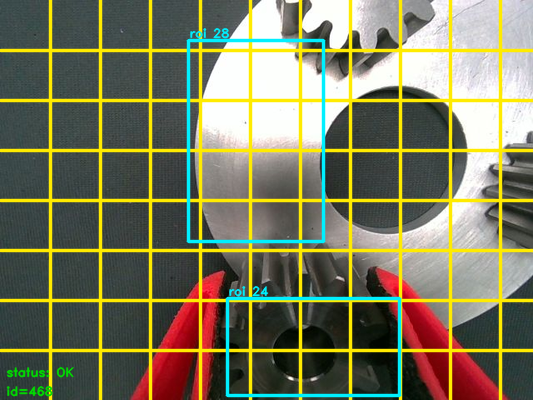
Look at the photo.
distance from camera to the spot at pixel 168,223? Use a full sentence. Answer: The camera sees the spot at pixel 168,223 at a depth of 120 millimetres.
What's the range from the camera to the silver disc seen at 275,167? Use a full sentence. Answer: The distance between the camera and the silver disc seen at 275,167 comes out to 110 millimetres.
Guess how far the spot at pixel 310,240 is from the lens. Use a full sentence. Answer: Seen from the camera, the spot at pixel 310,240 lies at a depth of 116 millimetres.
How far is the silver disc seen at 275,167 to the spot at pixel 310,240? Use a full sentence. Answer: Between the silver disc seen at 275,167 and the spot at pixel 310,240, the distance is 29 millimetres.
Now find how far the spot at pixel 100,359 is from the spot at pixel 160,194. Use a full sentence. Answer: The Euclidean distance from the spot at pixel 160,194 to the spot at pixel 100,359 measures 76 millimetres.
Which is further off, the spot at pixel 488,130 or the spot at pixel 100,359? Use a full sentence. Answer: Ranking the spot at pixel 488,130 and the spot at pixel 100,359 by depth, the farther comes out as the spot at pixel 100,359.
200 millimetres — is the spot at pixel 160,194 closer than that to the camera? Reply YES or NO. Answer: YES.
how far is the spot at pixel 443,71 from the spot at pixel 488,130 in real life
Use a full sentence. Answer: The 3D distance between the spot at pixel 488,130 and the spot at pixel 443,71 comes to 26 millimetres.
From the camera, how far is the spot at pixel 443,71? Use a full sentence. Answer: From where the picture was taken, the spot at pixel 443,71 is about 104 millimetres away.
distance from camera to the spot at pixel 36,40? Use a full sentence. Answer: Seen from the camera, the spot at pixel 36,40 lies at a depth of 108 millimetres.
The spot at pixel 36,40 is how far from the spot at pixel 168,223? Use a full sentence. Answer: The 3D distance between the spot at pixel 168,223 and the spot at pixel 36,40 comes to 77 millimetres.
